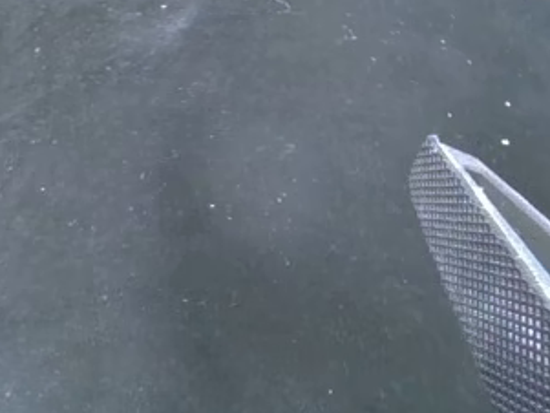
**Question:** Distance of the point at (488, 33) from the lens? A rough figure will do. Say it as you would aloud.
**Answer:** twenty-six centimetres

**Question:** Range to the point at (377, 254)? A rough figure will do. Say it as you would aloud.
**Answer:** twenty-two centimetres

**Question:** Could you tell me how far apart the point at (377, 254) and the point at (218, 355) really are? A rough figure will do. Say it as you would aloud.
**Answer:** seven centimetres

